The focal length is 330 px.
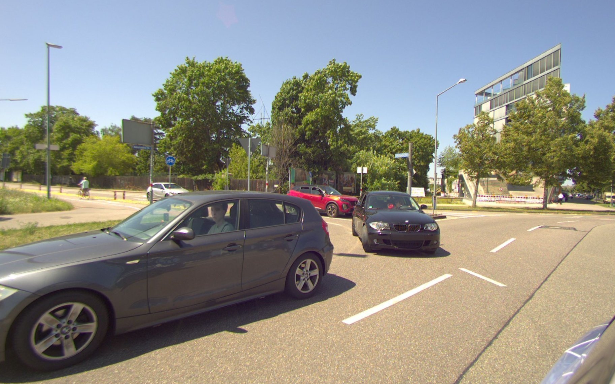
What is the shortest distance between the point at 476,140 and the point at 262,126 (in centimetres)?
2448

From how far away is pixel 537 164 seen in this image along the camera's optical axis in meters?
32.7

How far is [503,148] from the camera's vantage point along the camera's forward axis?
28.5 metres

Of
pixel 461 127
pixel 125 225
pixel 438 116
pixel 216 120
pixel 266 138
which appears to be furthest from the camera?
pixel 216 120

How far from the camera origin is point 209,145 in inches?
2035

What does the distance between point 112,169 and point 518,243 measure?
187 feet

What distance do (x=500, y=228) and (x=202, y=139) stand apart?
1863 inches

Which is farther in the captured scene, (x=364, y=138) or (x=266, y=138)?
(x=364, y=138)

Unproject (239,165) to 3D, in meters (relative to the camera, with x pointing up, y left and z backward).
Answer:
(3.14, 8.41, -40.96)

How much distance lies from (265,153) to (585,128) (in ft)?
99.0

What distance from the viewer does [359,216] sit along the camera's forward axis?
30.3 feet

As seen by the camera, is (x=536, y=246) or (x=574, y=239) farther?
(x=574, y=239)

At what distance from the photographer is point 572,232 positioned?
11875 mm

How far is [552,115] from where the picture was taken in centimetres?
3277

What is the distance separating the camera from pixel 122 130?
15713 mm

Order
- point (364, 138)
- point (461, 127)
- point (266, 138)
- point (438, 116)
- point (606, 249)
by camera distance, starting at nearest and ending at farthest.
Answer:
point (606, 249) < point (438, 116) < point (461, 127) < point (266, 138) < point (364, 138)

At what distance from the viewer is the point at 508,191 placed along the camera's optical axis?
58779 mm

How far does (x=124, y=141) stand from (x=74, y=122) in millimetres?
52361

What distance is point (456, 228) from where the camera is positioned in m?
12.5

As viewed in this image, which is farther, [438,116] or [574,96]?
[574,96]

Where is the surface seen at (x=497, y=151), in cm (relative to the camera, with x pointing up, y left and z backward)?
(348, -1686, -2951)

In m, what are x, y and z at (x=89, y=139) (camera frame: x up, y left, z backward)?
(8.23, 35.32, -54.15)

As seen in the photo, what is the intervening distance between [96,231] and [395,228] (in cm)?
560
